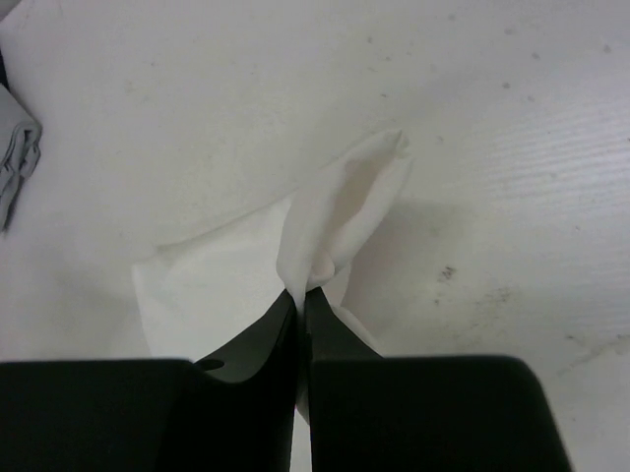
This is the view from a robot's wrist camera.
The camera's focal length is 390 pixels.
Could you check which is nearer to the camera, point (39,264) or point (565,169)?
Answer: Point (565,169).
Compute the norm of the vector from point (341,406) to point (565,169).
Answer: 8.3 in.
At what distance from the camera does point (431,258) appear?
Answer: 9.0 in.
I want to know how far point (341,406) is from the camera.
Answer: 1.2 in.
